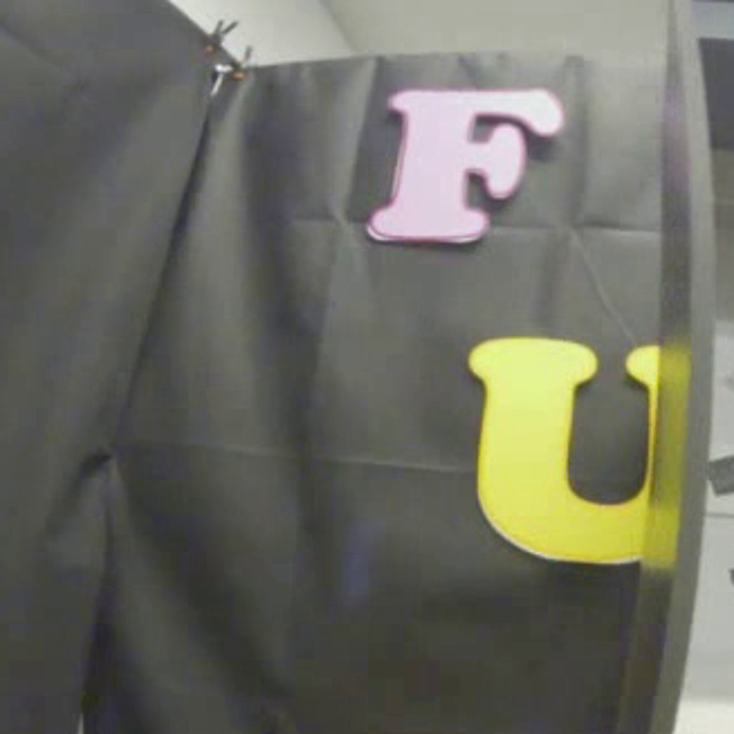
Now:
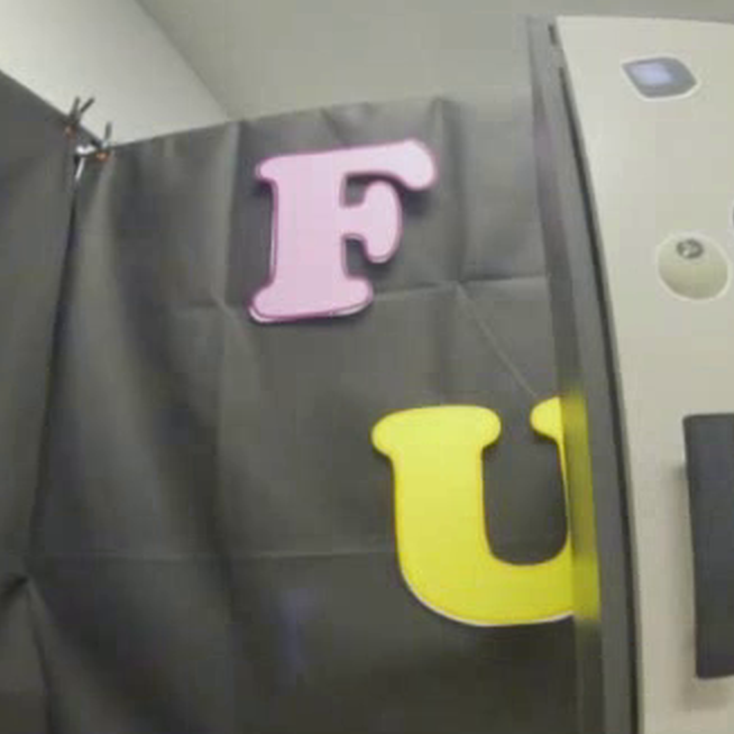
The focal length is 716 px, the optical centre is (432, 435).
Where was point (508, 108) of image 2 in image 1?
[637, 73]
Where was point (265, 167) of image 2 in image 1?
[399, 98]
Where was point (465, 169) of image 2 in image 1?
[591, 123]
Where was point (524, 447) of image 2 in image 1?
[616, 389]
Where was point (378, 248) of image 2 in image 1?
[499, 185]
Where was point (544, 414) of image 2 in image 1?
[640, 360]
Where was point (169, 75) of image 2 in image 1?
[306, 11]
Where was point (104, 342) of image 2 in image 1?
[221, 246]
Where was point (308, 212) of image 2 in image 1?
[436, 144]
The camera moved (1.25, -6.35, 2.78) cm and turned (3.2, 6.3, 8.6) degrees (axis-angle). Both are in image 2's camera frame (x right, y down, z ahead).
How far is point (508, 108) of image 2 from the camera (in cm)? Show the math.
Match in image 1: (637, 73)
Lens distortion: too large to triangulate
Depth by eye ~ 124.7 cm
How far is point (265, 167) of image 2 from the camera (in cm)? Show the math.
Match in image 1: (399, 98)
Lens distortion: too large to triangulate
Depth by eye ~ 122.9 cm
